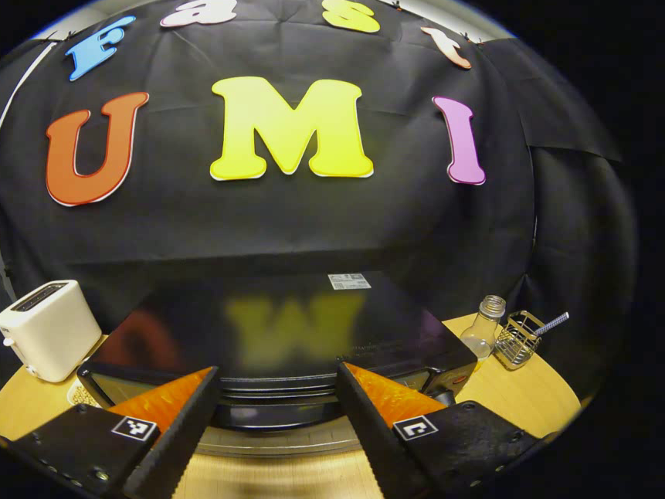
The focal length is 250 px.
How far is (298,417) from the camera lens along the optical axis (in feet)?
0.401

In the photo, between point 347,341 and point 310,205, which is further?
point 310,205

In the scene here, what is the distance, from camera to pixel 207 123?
0.388 metres

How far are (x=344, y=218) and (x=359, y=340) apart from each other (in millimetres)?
349

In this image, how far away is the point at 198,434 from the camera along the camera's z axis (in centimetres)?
7.1

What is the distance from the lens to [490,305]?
290 mm

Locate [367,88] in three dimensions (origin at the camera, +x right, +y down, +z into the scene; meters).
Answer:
(0.109, -0.436, 0.472)

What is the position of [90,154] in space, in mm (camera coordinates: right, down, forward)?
(-497, -256, 296)

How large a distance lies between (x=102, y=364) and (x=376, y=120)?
642 millimetres

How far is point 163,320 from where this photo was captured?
0.177 meters

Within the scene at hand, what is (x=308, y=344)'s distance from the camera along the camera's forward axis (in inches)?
6.84

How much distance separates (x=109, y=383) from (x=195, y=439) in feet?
0.330

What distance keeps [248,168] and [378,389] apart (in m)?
0.452

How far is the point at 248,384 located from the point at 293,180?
1.366ft

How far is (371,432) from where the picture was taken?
76 millimetres

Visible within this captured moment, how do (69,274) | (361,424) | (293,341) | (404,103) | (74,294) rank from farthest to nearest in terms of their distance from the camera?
1. (404,103)
2. (69,274)
3. (74,294)
4. (293,341)
5. (361,424)

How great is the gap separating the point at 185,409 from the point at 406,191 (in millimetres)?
559

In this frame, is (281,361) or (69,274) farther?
(69,274)

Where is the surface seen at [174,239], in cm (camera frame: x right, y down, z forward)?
(-29.9, -2.5, 40.4)

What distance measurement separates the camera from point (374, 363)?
15.4 centimetres

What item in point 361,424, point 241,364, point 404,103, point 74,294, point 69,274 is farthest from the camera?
point 404,103

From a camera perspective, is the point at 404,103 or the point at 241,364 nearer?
the point at 241,364

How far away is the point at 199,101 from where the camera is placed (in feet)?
1.210
